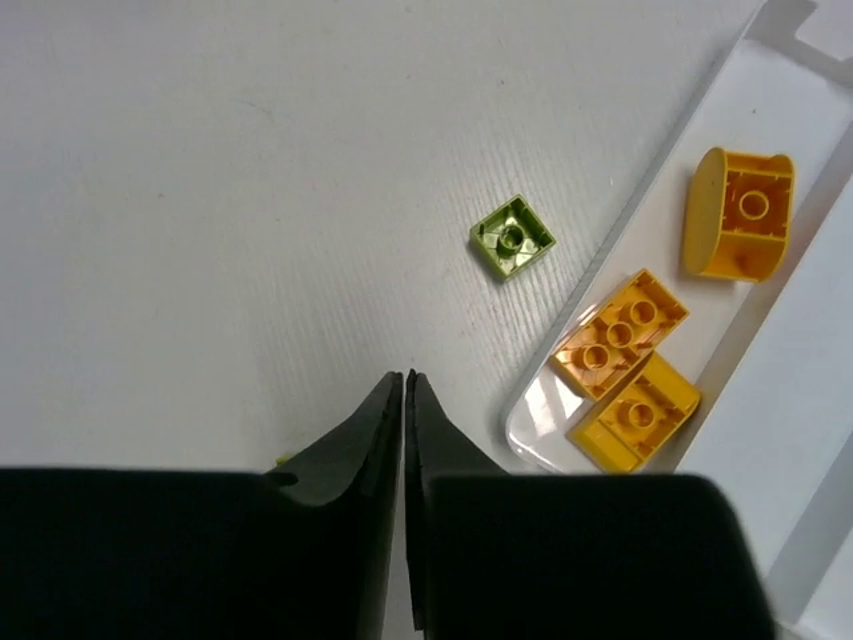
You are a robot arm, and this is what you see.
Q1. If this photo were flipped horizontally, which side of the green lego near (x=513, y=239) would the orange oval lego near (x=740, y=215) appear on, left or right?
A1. left

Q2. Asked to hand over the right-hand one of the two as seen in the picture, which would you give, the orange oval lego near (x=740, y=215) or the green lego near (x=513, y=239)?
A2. the orange oval lego

